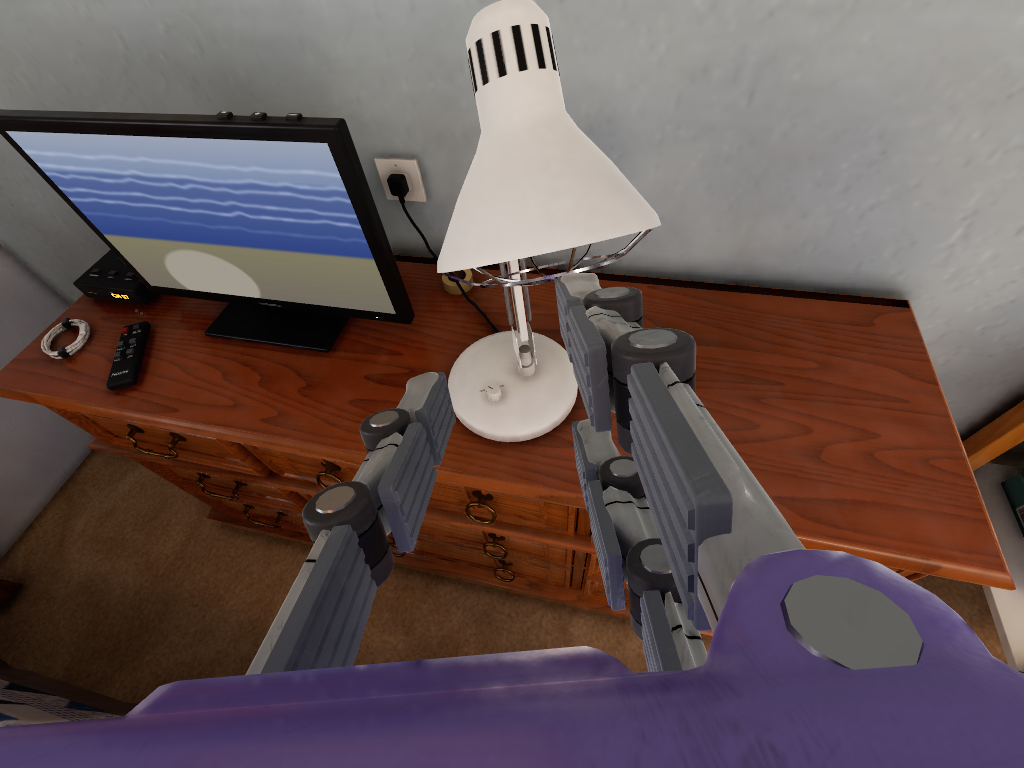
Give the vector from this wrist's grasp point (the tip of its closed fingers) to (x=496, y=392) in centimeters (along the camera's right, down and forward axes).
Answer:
(-2.2, 0.3, 54.8)

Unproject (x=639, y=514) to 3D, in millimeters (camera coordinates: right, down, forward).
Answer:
(35, 36, 126)

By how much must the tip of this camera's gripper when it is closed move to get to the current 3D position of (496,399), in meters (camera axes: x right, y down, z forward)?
(-0.022, 0.014, 0.555)

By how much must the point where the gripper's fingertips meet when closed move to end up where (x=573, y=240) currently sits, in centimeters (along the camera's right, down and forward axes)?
(4.1, -10.2, 14.7)

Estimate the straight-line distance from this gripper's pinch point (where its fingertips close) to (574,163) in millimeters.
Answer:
233

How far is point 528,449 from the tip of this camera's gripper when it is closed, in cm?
55.3

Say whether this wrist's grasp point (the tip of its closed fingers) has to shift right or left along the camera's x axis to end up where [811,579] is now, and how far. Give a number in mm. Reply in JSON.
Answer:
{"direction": "right", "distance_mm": 24}

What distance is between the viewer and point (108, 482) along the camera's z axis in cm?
161.4

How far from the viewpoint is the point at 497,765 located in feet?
0.083

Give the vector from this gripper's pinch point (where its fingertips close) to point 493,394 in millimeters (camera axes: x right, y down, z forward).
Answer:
(-26, 6, 547)

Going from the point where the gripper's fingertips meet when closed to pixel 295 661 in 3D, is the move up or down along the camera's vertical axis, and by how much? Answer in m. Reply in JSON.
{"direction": "down", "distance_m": 0.032}

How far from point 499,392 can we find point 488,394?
17 millimetres

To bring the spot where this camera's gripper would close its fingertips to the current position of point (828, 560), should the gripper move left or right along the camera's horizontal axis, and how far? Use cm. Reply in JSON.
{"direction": "right", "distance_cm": 2.7}

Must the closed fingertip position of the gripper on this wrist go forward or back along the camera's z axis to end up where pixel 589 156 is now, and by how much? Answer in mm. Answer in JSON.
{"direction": "forward", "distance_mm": 173}

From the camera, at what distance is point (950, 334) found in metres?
0.872

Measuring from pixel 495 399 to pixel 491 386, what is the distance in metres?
0.021

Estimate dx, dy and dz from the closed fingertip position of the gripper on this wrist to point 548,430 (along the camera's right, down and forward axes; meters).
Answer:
(0.057, 0.061, 0.552)

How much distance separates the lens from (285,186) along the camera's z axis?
63.0 centimetres

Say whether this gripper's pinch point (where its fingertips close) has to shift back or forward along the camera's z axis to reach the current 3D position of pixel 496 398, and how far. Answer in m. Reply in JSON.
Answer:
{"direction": "forward", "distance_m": 0.554}
